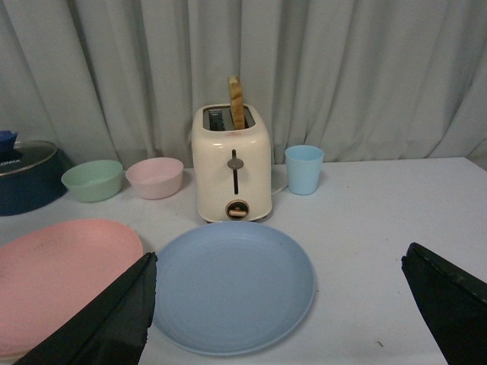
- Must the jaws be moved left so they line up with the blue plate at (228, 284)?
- yes
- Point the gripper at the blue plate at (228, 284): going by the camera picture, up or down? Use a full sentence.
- To line up on the blue plate at (228, 284), the camera view shows the gripper should go down.
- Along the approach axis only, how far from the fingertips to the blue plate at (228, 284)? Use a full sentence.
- Along the tool axis, the blue plate at (228, 284) sits beyond the tool tip by 216 mm.
